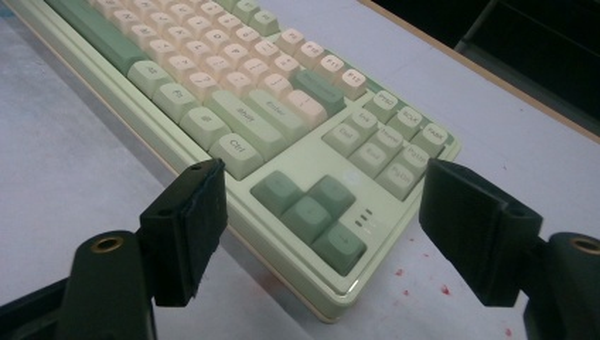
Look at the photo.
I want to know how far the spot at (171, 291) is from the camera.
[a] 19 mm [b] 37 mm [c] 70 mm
c
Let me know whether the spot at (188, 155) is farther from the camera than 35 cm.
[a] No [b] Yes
a
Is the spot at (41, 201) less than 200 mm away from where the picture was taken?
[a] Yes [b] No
a
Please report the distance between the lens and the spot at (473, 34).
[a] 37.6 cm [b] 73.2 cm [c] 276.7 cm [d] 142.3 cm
d
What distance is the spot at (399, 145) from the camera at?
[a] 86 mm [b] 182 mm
b
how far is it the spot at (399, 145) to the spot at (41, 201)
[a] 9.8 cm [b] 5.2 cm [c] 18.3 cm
c
